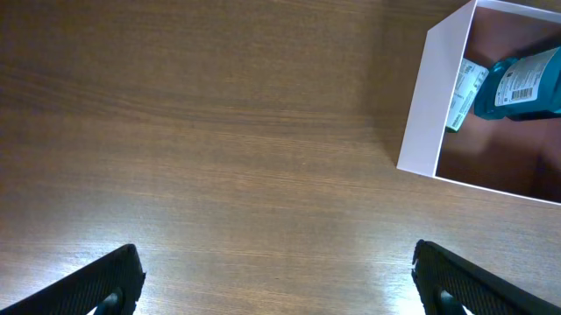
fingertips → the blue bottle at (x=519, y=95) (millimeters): 355
